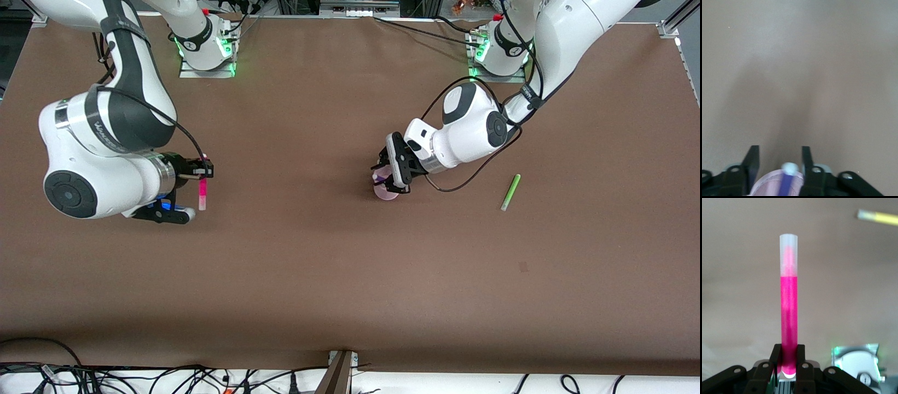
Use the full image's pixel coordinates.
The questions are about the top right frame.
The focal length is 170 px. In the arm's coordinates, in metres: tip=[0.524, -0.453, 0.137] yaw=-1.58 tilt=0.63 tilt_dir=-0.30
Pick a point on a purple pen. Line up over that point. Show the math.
Purple pen: pixel (788, 180)
Going straight down, the gripper lands at: (768, 170)
Offset right in the picture ≈ 0.021 m
Offset up in the picture ≈ -0.018 m
Picture right, in the arm's axes = (cos(yaw), sin(yaw)) = (cos(-1.58), sin(-1.58)) = (-0.009, -1.000)
Picture up, in the arm's axes = (-sin(yaw), cos(yaw)) = (1.000, -0.009)
Move = offset right × picture right + offset up × picture up = 0.021 × (-0.009, -1.000) + (-0.018) × (1.000, -0.009) = (-0.018, -0.021) m
Target = tip + move = (0.524, -0.453) + (-0.018, -0.021) = (0.506, -0.474) m
Length of the move = √((-0.018)² + (-0.021)²) = 0.028 m
Lined up to begin with (within 0.02 m)? 0.028 ≥ 0.02, so no
